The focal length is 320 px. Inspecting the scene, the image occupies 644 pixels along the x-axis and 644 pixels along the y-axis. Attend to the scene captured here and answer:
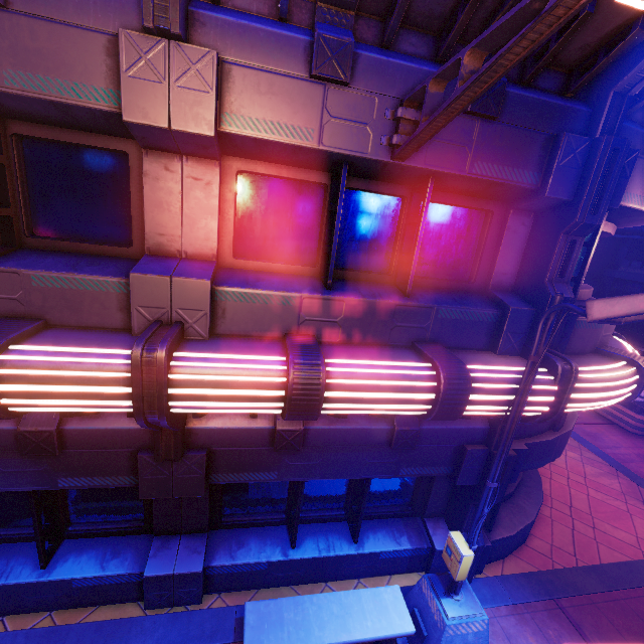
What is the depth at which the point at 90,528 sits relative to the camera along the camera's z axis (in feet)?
17.6

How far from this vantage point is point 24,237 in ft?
12.7

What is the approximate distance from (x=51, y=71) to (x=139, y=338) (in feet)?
8.69

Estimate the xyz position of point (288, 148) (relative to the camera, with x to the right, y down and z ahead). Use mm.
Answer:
(-388, -1997, 3705)

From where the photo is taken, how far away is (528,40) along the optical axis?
2.01m

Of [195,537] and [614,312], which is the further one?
[195,537]

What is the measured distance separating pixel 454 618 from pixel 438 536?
155cm

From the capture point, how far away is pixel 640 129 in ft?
14.6

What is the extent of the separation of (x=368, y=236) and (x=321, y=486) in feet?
15.2

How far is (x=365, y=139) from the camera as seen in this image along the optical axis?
373cm

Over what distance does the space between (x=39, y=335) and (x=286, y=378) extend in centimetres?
271

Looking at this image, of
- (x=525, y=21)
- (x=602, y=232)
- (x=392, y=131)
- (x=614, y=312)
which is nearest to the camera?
(x=525, y=21)

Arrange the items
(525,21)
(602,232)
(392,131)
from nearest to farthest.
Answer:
1. (525,21)
2. (392,131)
3. (602,232)

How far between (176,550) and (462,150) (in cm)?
730

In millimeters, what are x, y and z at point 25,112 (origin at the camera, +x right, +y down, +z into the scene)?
(-3093, -2190, 3361)

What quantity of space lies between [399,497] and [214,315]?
5.34 m

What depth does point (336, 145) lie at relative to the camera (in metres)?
3.70

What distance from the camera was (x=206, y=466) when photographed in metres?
4.68

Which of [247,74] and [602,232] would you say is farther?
[602,232]

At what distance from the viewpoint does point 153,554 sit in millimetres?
5199

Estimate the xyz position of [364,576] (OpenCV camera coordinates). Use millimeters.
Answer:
(805, 4781, 6059)

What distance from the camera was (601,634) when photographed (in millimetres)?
5684

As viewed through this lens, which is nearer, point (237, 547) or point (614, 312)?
point (614, 312)
